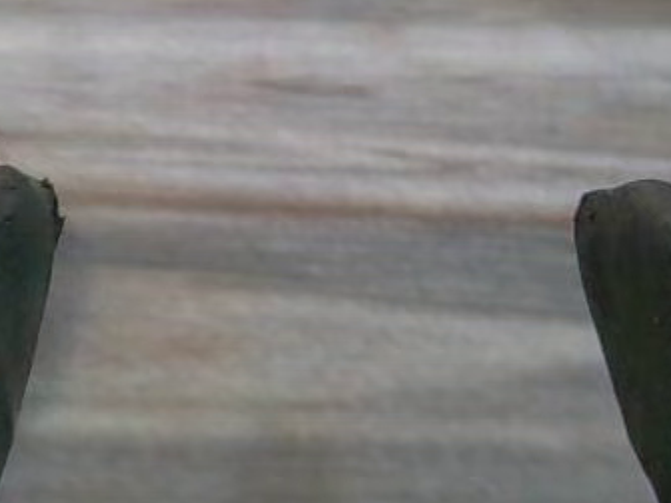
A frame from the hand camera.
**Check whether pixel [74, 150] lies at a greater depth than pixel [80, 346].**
Yes.

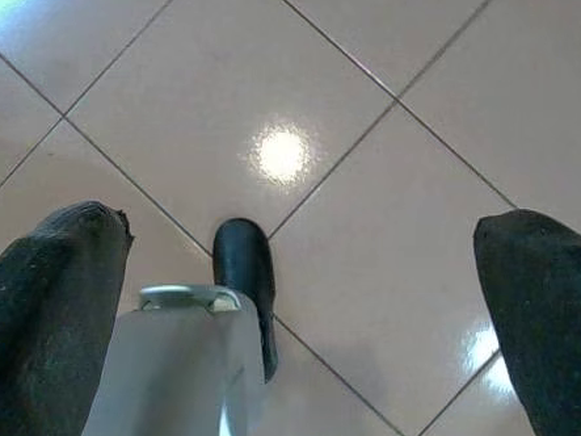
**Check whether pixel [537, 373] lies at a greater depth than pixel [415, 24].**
No.

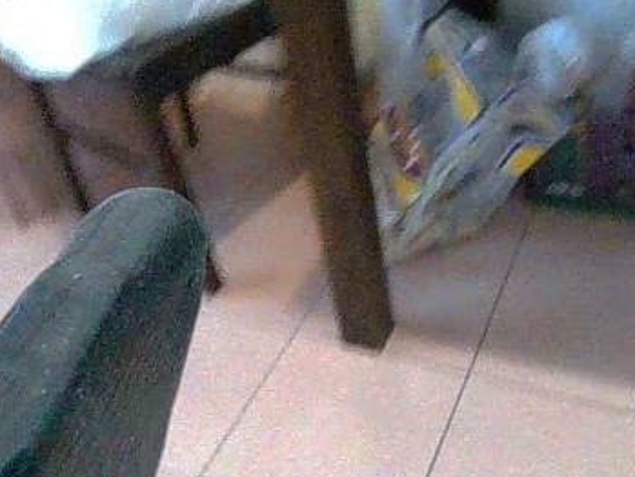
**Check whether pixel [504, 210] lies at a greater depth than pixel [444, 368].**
Yes.

